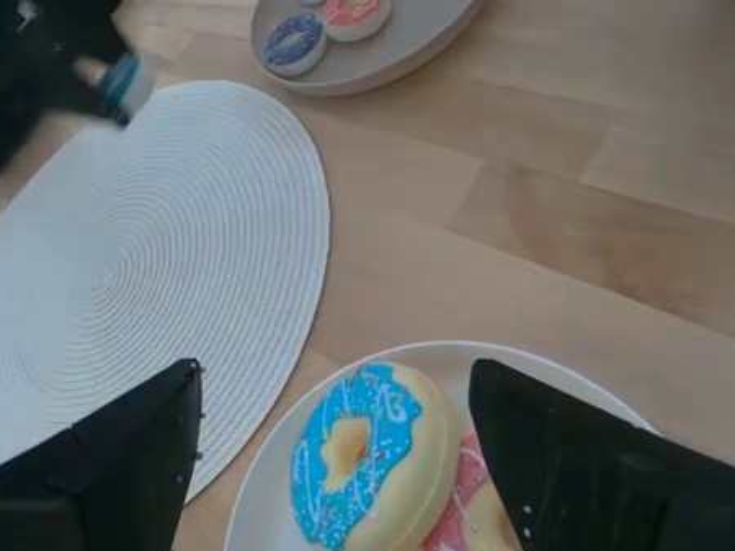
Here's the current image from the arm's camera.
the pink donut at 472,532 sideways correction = 2.1 inches to the right
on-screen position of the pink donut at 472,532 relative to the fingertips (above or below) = Below
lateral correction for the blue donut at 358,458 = Right
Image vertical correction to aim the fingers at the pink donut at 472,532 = Down
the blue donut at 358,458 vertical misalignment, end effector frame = 3.3 inches down
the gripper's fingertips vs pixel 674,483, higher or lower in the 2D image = Higher
